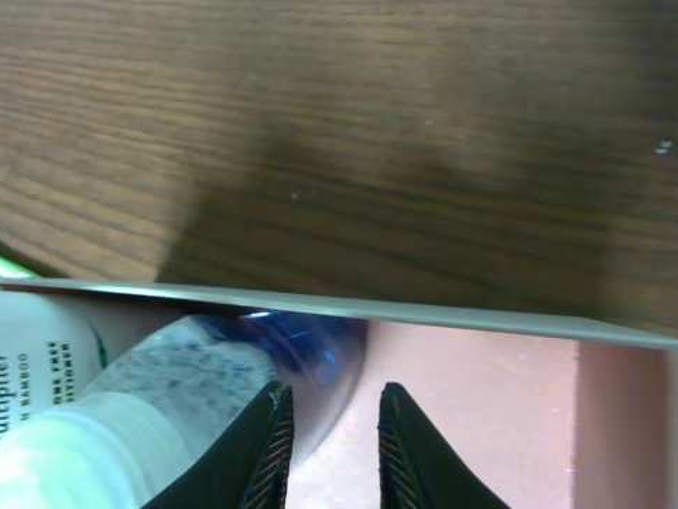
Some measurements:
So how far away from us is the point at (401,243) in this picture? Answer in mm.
roughly 195mm
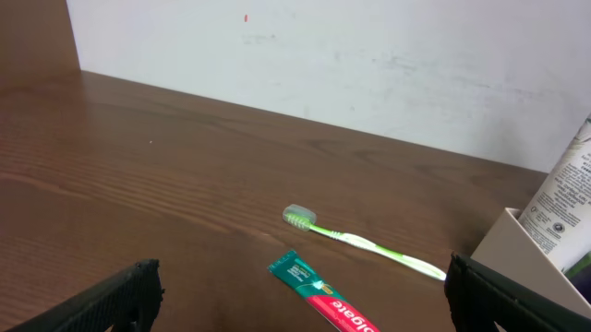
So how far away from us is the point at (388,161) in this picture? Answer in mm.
roughly 530mm
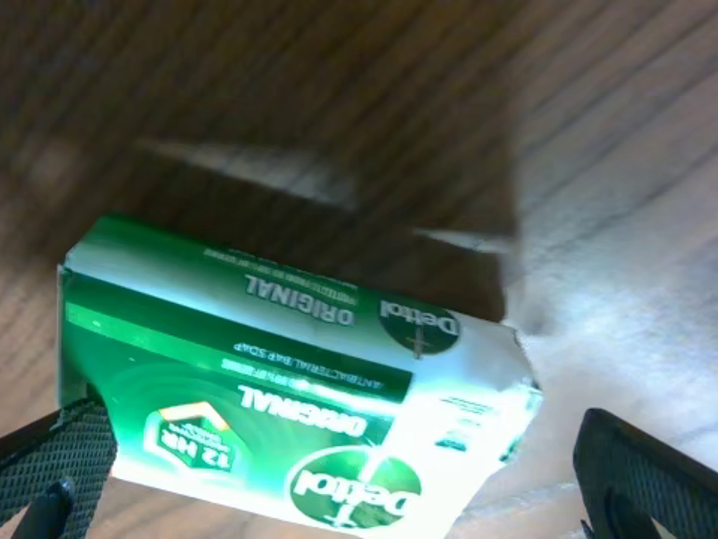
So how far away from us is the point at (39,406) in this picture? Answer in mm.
roughly 125mm
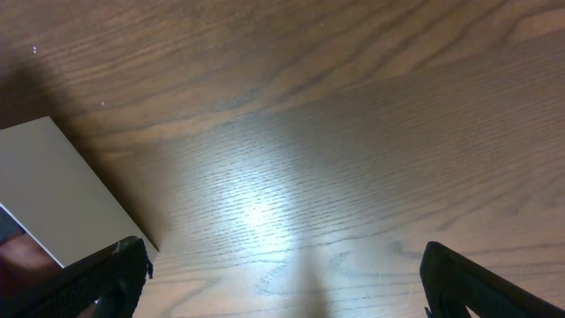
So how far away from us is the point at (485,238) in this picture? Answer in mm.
roughly 318mm
